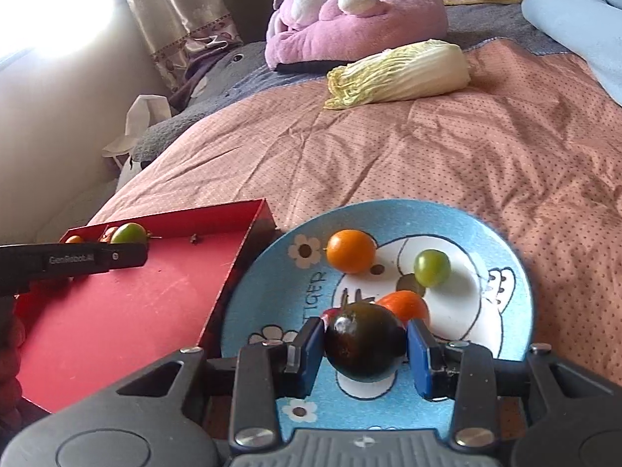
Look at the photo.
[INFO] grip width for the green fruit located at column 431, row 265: 3cm
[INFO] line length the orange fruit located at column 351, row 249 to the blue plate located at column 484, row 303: 10cm
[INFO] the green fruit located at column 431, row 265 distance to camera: 26cm
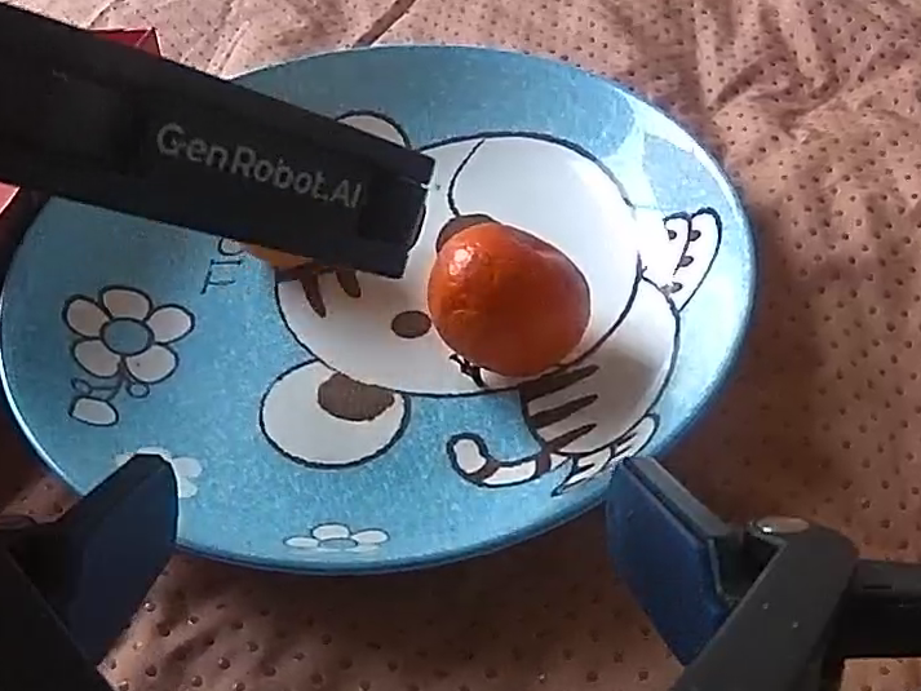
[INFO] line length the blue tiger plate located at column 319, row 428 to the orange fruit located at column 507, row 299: 6cm
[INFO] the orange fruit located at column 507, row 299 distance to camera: 24cm
